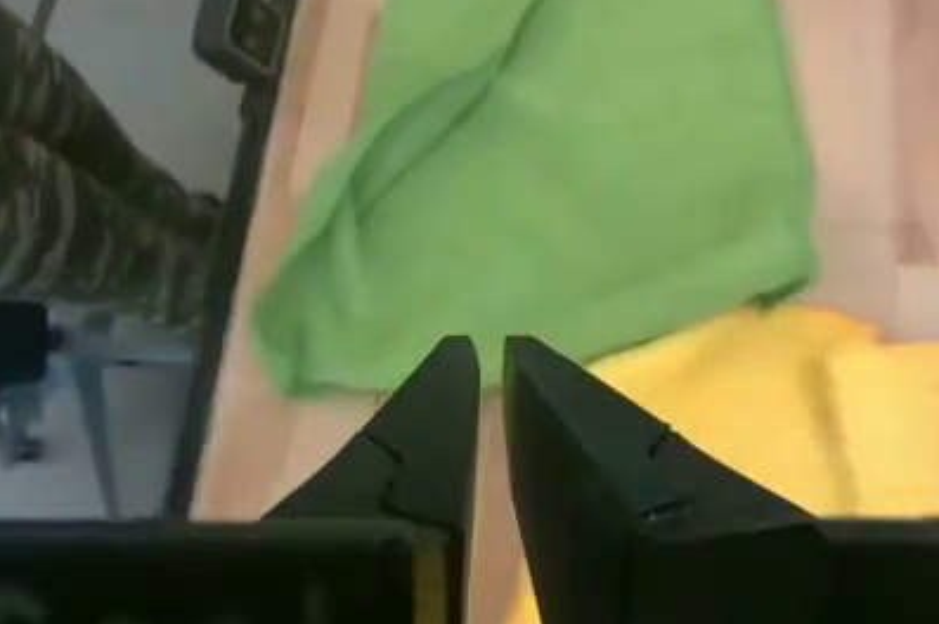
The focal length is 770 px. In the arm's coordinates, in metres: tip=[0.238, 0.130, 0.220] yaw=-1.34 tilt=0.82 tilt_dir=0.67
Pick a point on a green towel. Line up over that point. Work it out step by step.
Green towel: pixel (561, 195)
Where the gripper would land: (678, 466)
Gap right in the image ≈ -0.039 m
Gap up in the image ≈ 0.125 m
Image right, in the arm's axes = (cos(yaw), sin(yaw)) = (cos(-1.34), sin(-1.34)) = (0.229, -0.973)
Image up, in the arm's axes = (-sin(yaw), cos(yaw)) = (0.973, 0.229)
Move = gap right * image right + gap up * image up = -0.039 * (0.229, -0.973) + 0.125 * (0.973, 0.229) = (0.113, 0.067) m
Target = tip + move = (0.238, 0.130) + (0.113, 0.067) = (0.351, 0.197) m
Length of the move = sqrt(0.113^2 + 0.067^2) = 0.131 m
Lined up before moving (within 0.02 m)? 0.131 >= 0.02, so no
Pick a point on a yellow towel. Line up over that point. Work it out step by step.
Yellow towel: pixel (881, 429)
Where the gripper would land: (678, 466)
Gap right in the image ≈ 0.073 m
Gap up in the image ≈ 0.011 m
Image right, in the arm's axes = (cos(yaw), sin(yaw)) = (cos(-1.34), sin(-1.34)) = (0.229, -0.973)
Image up, in the arm's axes = (-sin(yaw), cos(yaw)) = (0.973, 0.229)
Move = gap right * image right + gap up * image up = 0.073 * (0.229, -0.973) + 0.011 * (0.973, 0.229) = (0.027, -0.069) m
Target = tip + move = (0.238, 0.130) + (0.027, -0.069) = (0.265, 0.061) m
Length of the move = sqrt(0.027^2 + (-0.069)^2) = 0.074 m
Lined up before moving (within 0.02 m)? 0.074 >= 0.02, so no
